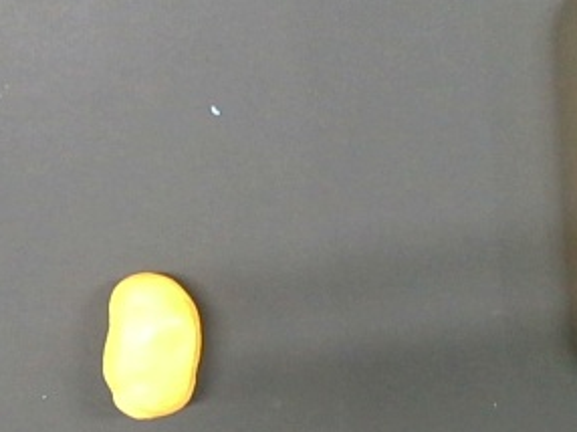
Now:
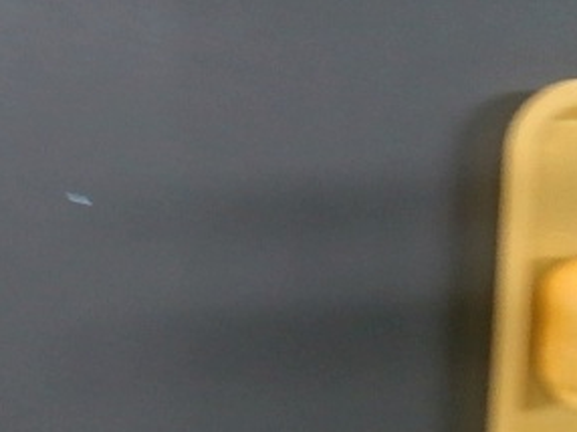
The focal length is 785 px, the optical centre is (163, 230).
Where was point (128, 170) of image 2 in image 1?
[255, 82]
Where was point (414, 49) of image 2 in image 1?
out of view
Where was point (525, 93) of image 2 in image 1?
out of view
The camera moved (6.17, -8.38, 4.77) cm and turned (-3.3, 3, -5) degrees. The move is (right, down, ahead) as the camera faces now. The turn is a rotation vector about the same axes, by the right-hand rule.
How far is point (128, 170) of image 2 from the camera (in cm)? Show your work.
In image 1: (255, 82)
Lens distortion: small
Without the rotation = (255, 82) rotated by (3.3, -3, 5) degrees = (229, 42)
Shift in y = 42 − 170 = -128 px
Pixels from centre = 42 − 230 = -188 px
Depth = (focal length × move down − pixels from centre × move ahead) / shift = (785 × (-8.38) − (-188) × 4.77) / (-128) = (-6578.3 − (-896.76)) / (-128) = -5681.54 / (-128) = 44.4 cm
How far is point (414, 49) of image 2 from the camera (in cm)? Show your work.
In image 1: out of view, so can't triangulate
Depth by eye ≈ 42.9 cm
